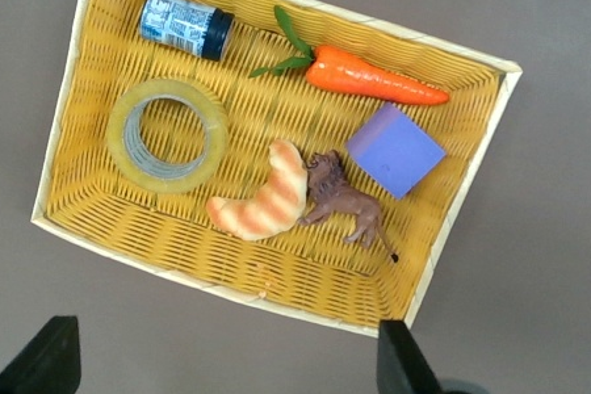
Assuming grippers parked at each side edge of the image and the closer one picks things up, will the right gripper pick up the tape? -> no
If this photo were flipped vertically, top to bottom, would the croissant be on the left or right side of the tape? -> right
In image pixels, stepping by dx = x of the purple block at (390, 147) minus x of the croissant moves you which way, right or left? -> right
